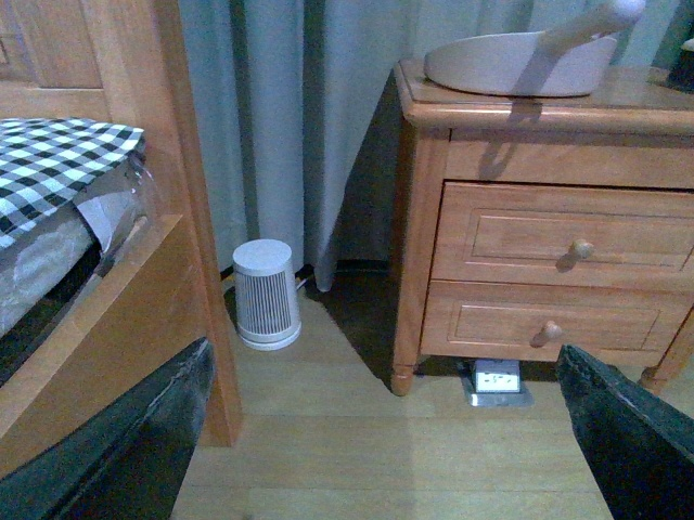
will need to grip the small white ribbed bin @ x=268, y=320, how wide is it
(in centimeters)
11.8 cm
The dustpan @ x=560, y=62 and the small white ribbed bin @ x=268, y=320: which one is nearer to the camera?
the dustpan
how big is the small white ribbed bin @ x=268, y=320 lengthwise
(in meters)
0.226 m
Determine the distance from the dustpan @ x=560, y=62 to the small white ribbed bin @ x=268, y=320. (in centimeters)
63.5 cm
